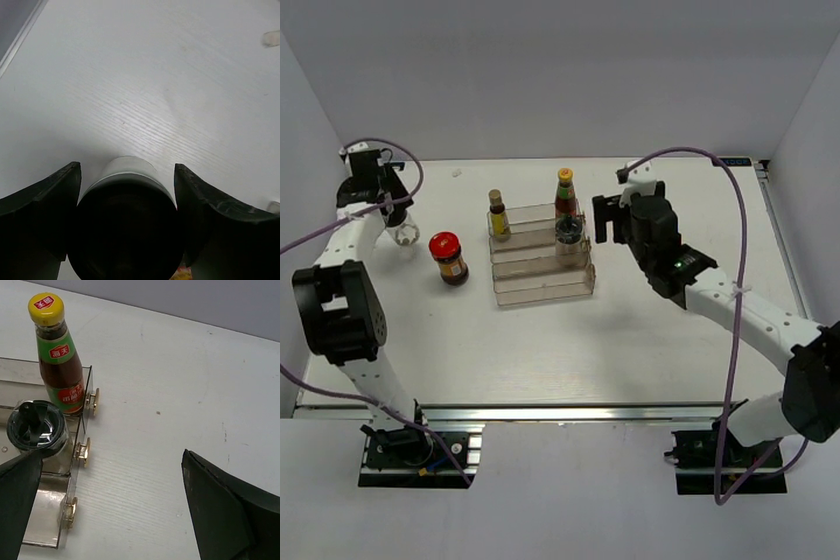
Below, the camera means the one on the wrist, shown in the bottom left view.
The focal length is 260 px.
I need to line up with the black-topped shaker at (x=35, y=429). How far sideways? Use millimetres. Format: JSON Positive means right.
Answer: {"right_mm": -85}
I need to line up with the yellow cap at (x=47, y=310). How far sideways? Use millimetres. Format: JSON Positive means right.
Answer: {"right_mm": -64}
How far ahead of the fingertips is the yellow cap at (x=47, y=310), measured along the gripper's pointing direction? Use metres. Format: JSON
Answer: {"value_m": 0.15}
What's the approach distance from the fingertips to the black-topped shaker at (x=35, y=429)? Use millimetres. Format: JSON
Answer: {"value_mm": 89}
